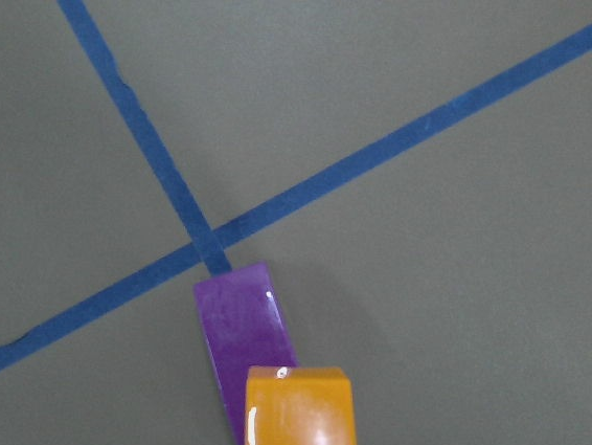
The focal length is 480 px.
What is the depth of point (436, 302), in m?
0.211
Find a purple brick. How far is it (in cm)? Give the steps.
Position in the image: (243, 320)
Edge pixels: (213, 367), (291, 345)
Size in pixels = sqrt((291 - 213)**2 + (367 - 345)**2) = 81 px
True size ~ 3.1 cm
Depth = focal length * true size / size in pixels = 480 * 3.1 / 81 = 18.4 cm
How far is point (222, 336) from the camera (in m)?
0.187
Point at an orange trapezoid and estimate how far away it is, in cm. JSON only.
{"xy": [298, 434], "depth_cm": 13.3}
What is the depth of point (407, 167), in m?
0.211
